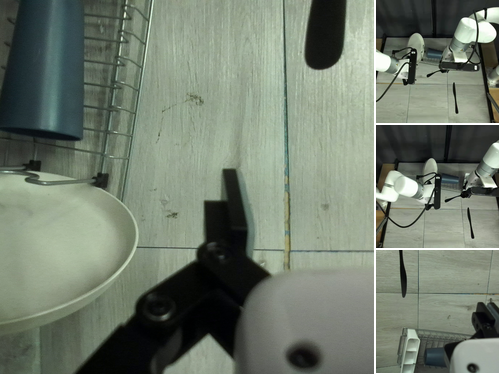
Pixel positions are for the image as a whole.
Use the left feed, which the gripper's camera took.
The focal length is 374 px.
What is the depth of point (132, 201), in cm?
45.4
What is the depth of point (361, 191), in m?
0.41
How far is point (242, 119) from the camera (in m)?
0.43
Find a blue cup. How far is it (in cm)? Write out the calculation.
Position in the image: (43, 76)
Endpoints: (6, 68), (83, 70)
Apparent size = sqrt((83 - 6)^2 + (70 - 68)^2) = 77 px
Real size: about 7.4 cm
Depth = focal length * real size / apparent size = 374 * 7.4 / 77 = 35.9 cm
